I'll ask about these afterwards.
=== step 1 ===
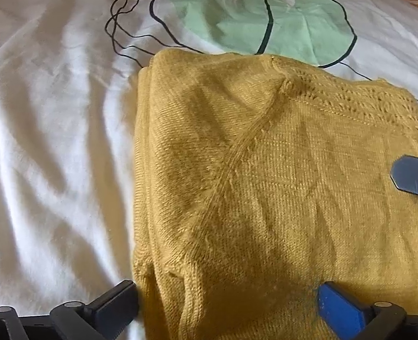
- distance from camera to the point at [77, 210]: 15.3 cm
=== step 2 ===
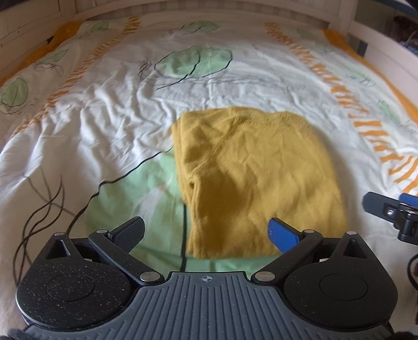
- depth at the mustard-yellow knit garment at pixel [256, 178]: 21.1 cm
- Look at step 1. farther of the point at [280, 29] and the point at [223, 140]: the point at [280, 29]
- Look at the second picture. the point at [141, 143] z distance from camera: 28.9 cm
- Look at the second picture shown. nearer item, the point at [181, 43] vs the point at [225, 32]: the point at [181, 43]
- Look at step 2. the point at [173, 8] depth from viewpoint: 91.5 cm
